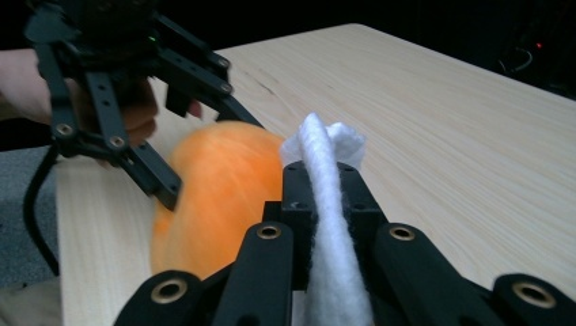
### Can you tell me which is farther away, the surface at (141, 224) or the wipe @ (325, 204)?
The surface at (141, 224) is the more distant one.

### Can you tell me which is farther away, the surface at (557, 189) or the surface at (36, 152)?
The surface at (36, 152) is the more distant one.

### Can you tell me which is farther away, the surface at (489, 185) or the surface at (514, 246)?
The surface at (489, 185) is the more distant one.

